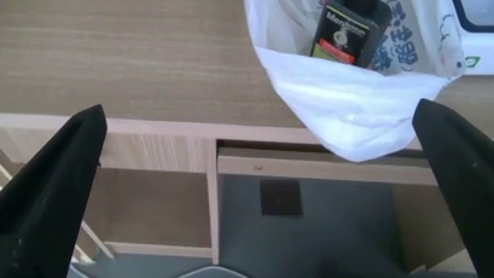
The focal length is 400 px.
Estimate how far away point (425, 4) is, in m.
0.433
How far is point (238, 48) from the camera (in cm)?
48.4
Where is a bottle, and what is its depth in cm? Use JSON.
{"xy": [356, 16], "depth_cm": 38.1}
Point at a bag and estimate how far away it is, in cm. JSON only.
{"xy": [354, 103], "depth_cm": 35.8}
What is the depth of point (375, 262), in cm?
104.6
